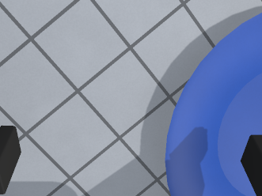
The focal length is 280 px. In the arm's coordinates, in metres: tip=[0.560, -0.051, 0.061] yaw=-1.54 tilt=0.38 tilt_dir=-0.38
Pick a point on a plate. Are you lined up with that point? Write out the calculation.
Plate: pixel (239, 103)
Going straight down, the gripper lands at: (120, 122)
Offset right in the picture ~ 0.061 m
Offset up in the picture ~ 0.011 m
Picture right, in the arm's axes = (cos(yaw), sin(yaw)) = (cos(-1.54), sin(-1.54)) = (0.031, -1.000)
Picture up, in the arm's axes = (-sin(yaw), cos(yaw)) = (1.000, 0.031)
Move = offset right * picture right + offset up * picture up = 0.061 * (0.031, -1.000) + 0.011 * (1.000, 0.031) = (0.013, -0.061) m
New position = tip + move = (0.560, -0.051) + (0.013, -0.061) = (0.573, -0.112) m
Length of the move = sqrt(0.013**2 + (-0.061)**2) = 0.062 m
Lined up (within 0.02 m)? 0.062 >= 0.02, so no
